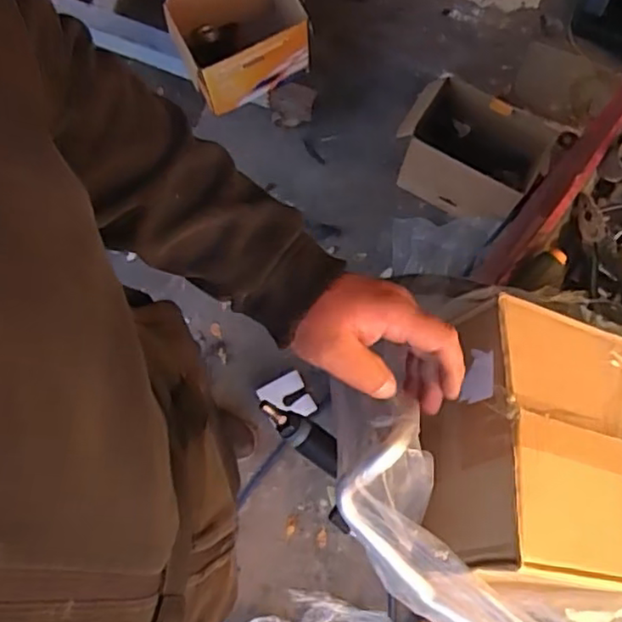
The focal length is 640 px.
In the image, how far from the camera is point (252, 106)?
156.3 cm

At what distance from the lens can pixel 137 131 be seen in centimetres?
43.2

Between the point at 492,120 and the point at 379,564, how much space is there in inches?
48.58

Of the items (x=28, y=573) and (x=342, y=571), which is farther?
(x=342, y=571)

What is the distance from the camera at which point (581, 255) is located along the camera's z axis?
794 mm

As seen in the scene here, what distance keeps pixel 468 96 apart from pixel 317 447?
1121mm

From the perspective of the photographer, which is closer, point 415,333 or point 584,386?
point 415,333

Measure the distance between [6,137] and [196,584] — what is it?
290 mm

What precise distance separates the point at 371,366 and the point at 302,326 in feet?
0.195

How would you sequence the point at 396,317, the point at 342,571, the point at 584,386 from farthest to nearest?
the point at 342,571
the point at 584,386
the point at 396,317

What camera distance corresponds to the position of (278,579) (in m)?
1.409

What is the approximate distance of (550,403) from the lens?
50.2 centimetres

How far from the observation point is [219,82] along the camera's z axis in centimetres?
132.9

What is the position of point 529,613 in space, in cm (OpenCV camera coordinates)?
(16.5, 22.8, 48.5)

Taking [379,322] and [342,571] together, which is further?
[342,571]

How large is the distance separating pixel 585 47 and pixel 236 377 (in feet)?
4.114

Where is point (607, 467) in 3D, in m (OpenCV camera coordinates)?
(0.232, 0.123, 0.500)

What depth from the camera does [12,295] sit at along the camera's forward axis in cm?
25.2

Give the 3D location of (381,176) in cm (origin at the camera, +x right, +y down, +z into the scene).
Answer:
(18.2, -34.6, 162.5)

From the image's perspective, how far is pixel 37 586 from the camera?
0.883 feet

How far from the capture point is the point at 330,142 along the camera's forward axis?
1613 mm

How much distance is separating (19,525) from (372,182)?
4.797 feet

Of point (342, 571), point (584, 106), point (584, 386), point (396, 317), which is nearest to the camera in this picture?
point (396, 317)
